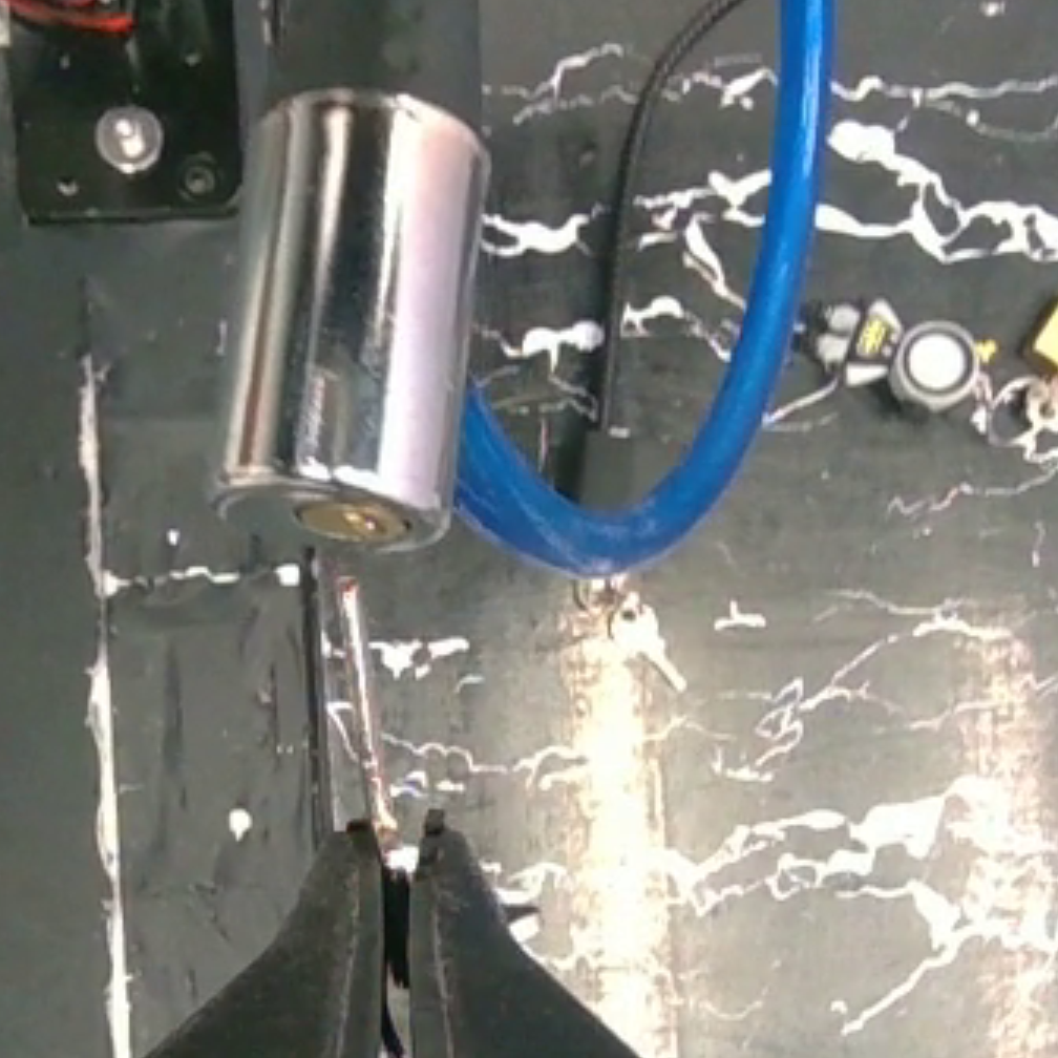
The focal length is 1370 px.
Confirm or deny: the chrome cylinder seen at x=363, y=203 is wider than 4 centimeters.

no

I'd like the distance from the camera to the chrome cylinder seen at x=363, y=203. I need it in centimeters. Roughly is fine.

Depth: 13 centimeters.

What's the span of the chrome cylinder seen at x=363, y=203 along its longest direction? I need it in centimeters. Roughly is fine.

Approximately 4 centimeters.

